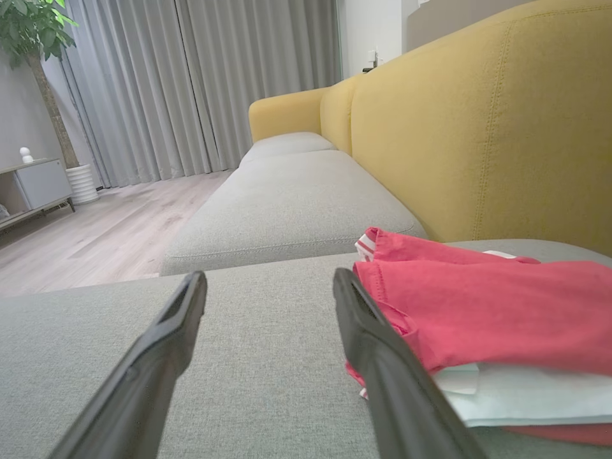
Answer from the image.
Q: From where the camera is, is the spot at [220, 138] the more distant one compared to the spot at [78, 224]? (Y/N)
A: Y
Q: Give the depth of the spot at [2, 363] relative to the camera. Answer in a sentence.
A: The distance from the camera to the spot at [2, 363] is 0.9ft.
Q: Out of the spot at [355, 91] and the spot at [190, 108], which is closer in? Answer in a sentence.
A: Of the spot at [355, 91] and the spot at [190, 108], the shallower in depth is the spot at [355, 91].
